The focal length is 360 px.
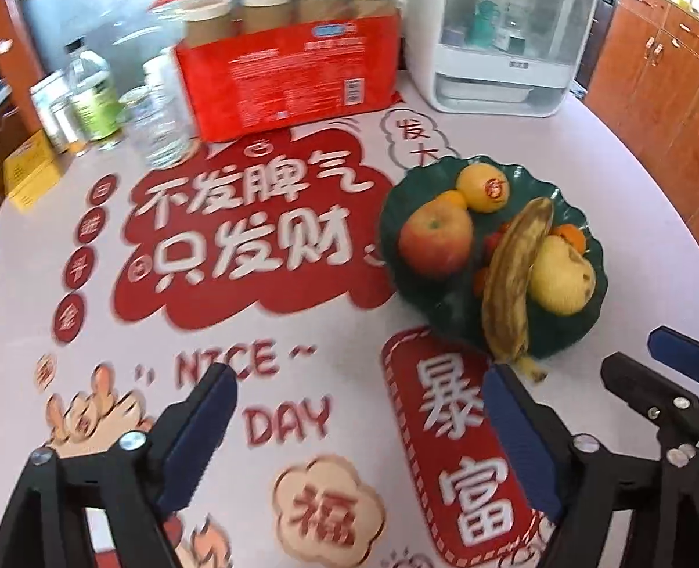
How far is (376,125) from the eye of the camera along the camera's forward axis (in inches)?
17.87

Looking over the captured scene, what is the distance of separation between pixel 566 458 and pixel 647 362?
1.093 ft

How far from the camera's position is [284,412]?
0.265 metres

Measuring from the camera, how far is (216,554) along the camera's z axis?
0.660ft

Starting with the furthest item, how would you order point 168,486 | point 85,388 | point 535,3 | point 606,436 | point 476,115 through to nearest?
point 476,115 → point 535,3 → point 85,388 → point 606,436 → point 168,486

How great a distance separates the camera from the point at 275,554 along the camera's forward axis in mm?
205

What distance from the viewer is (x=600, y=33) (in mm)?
1594

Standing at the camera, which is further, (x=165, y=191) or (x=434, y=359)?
(x=165, y=191)

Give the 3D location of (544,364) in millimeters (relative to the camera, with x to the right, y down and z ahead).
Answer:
(174, 73, 279)

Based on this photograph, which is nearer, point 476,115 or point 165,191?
point 165,191

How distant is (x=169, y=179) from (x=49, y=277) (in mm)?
208

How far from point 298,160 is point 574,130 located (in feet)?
1.494

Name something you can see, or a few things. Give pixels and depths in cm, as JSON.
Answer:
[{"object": "white lidded appliance", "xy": [497, 32], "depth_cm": 36.1}, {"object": "red-yellow apple", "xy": [436, 241], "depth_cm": 28.2}, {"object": "dark green scalloped plate", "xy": [400, 206], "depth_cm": 34.3}, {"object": "stickered orange fruit", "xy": [484, 186], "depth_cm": 32.5}, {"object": "spotted banana", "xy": [516, 276], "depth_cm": 25.5}, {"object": "pale bruised pear", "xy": [562, 276], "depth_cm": 25.8}]

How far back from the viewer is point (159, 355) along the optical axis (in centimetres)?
28.7

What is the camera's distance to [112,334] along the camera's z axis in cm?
29.6

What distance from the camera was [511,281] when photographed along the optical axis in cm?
25.5

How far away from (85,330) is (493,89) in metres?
0.609

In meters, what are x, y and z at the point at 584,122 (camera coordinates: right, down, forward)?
(0.419, -0.286, 0.489)
